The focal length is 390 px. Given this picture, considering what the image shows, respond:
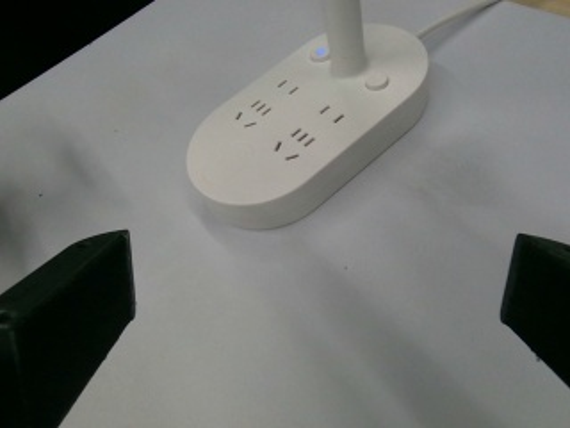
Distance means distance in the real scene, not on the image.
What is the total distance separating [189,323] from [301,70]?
183 mm

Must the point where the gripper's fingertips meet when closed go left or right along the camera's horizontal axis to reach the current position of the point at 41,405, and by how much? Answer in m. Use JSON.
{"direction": "left", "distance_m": 0.046}

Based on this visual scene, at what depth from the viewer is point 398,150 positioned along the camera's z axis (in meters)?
0.25

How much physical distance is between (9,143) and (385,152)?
1.181 ft

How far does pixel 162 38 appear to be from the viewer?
406 mm

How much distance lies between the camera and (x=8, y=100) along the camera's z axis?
0.42 m

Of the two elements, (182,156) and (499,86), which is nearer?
(499,86)

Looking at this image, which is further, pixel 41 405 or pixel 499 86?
pixel 499 86

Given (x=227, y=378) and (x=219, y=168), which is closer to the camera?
(x=227, y=378)

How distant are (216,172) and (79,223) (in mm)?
129

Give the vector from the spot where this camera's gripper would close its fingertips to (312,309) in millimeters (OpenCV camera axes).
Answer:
(8, 45, 96)

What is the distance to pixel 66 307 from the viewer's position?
0.07m

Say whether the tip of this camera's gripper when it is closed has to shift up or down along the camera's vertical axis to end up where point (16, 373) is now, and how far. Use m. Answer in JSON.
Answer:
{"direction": "down", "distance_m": 0.018}

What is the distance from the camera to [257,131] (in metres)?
0.25

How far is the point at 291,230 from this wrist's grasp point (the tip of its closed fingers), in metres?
0.13

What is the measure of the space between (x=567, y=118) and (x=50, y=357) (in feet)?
0.91

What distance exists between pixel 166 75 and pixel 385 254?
274 mm

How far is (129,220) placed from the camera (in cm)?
27.9

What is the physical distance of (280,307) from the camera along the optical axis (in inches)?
8.40

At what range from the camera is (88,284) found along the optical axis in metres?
0.07

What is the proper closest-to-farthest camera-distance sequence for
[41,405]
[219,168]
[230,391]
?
[41,405], [230,391], [219,168]

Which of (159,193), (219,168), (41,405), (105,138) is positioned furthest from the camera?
(105,138)

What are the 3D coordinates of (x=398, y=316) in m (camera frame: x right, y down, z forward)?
(0.057, 0.051, 0.195)

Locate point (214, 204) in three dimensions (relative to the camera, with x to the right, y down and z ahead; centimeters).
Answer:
(-4.3, -0.6, 23.4)

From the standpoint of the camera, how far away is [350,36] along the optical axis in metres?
0.23

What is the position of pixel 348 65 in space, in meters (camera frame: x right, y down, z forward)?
(0.040, -0.094, 0.246)

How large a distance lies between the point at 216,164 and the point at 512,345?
0.18 metres
